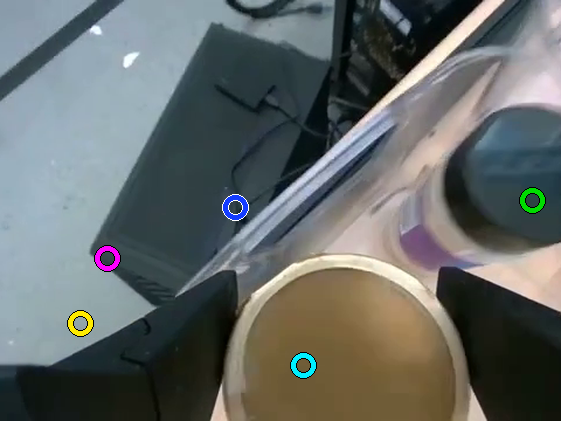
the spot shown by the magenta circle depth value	62 cm
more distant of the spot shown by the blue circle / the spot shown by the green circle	The spot shown by the blue circle
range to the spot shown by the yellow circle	107 cm
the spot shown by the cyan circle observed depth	9 cm
